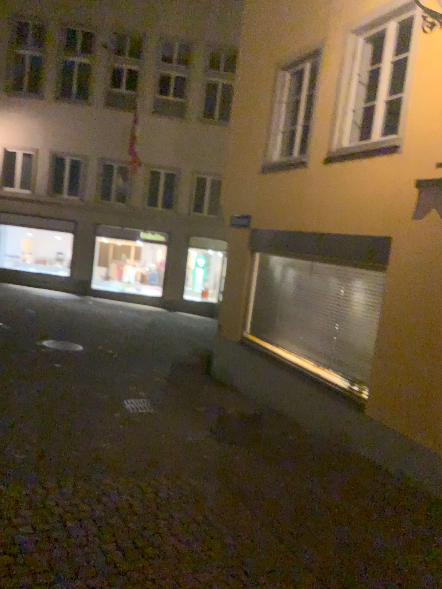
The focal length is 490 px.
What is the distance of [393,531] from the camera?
11.9 ft

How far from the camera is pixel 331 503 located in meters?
3.99

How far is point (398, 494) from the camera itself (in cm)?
424

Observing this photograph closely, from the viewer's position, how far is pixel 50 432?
4820 mm

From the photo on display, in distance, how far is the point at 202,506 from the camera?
12.3ft

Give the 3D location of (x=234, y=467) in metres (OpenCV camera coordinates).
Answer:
(0.14, 1.65, 4.56)

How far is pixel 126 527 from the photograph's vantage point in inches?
129

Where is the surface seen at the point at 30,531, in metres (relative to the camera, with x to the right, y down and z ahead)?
(-1.19, 1.53, 3.10)

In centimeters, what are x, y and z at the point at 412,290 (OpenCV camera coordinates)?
(179, 2, 461)

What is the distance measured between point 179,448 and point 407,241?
2.99 metres

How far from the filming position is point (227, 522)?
3543 millimetres

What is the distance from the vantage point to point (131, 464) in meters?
4.34

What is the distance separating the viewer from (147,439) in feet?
16.3

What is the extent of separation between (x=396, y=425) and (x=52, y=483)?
3170 millimetres
